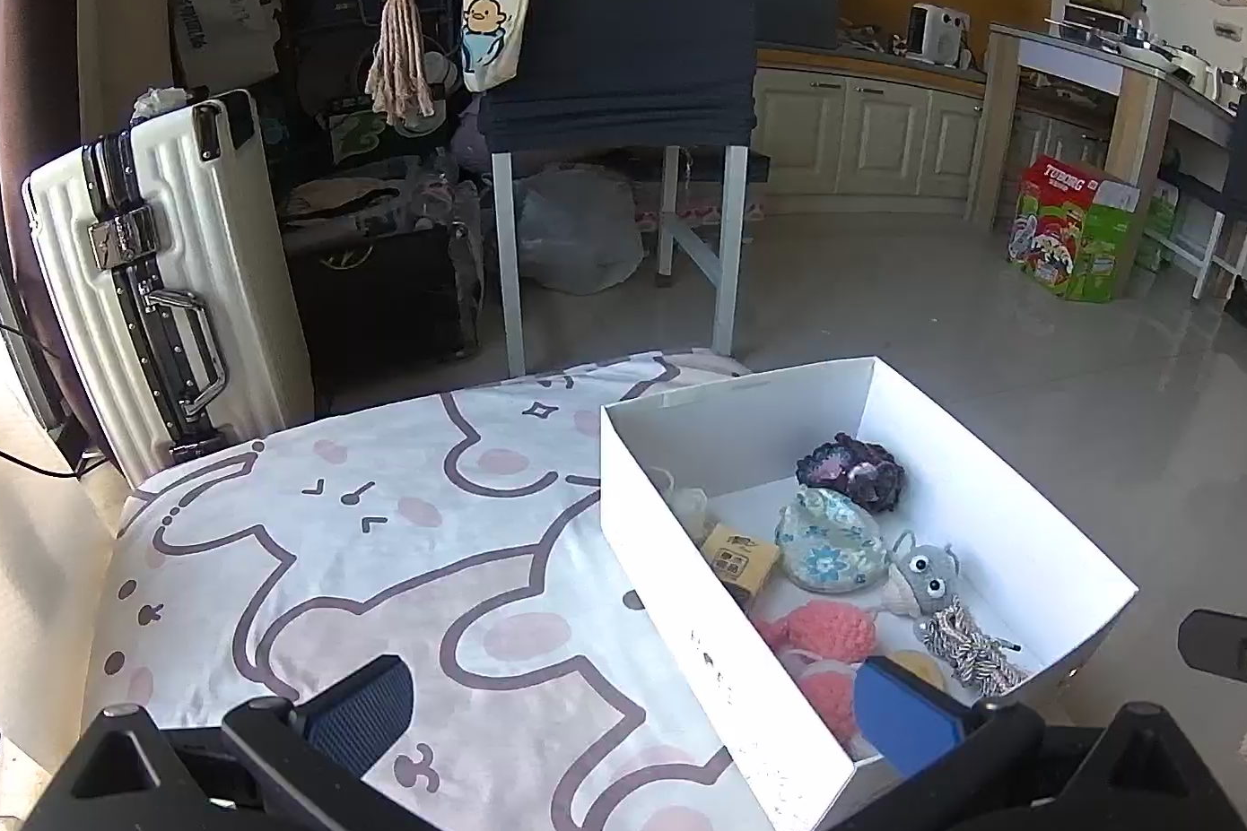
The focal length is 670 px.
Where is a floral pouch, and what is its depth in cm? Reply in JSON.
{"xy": [831, 540], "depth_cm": 50.6}
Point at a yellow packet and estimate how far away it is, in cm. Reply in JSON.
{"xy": [738, 557], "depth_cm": 49.0}
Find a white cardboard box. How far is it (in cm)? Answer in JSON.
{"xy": [983, 470], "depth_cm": 46.7}
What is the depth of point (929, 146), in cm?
179.4
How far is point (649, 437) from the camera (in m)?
0.51
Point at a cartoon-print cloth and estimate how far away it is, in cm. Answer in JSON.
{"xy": [420, 552], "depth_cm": 52.7}
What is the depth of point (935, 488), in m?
0.53
